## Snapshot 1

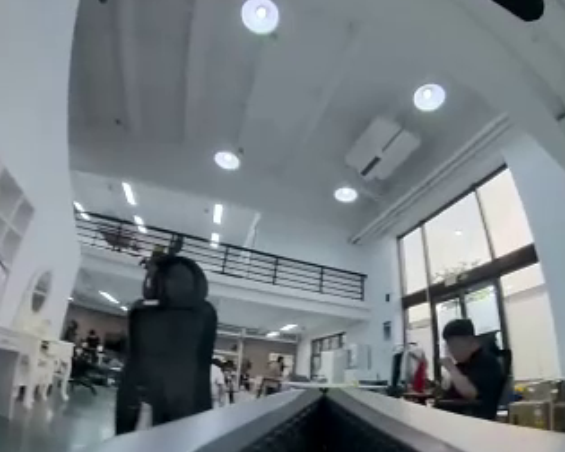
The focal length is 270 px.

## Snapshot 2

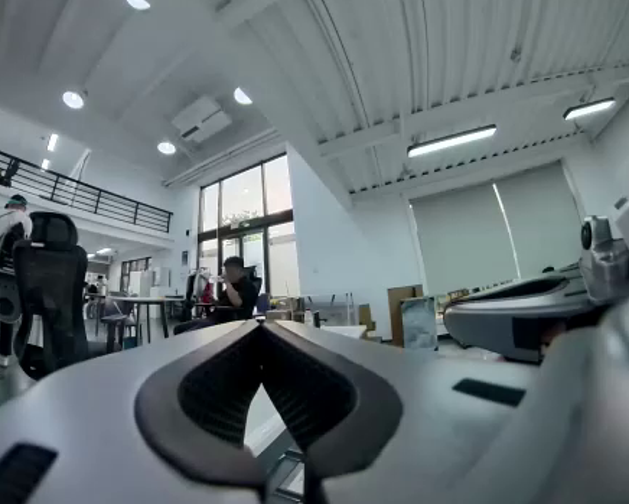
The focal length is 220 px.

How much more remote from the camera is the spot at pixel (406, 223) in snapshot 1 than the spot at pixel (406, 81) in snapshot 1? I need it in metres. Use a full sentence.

The additional distance from the camera to the spot at pixel (406, 223) in snapshot 1, beyond the spot at pixel (406, 81) in snapshot 1, is 1.68 metres.

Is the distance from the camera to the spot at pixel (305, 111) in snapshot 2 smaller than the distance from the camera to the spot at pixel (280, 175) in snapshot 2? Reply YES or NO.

YES

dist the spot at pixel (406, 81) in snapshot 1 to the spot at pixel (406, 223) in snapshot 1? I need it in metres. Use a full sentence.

Measured point to point, the spot at pixel (406, 81) in snapshot 1 and the spot at pixel (406, 223) in snapshot 1 are 3.06 metres apart.

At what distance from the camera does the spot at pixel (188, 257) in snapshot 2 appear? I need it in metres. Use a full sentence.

The spot at pixel (188, 257) in snapshot 2 sits 5.41 metres from the camera.

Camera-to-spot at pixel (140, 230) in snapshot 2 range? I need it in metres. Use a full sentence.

The depth of the spot at pixel (140, 230) in snapshot 2 is 4.73 metres.

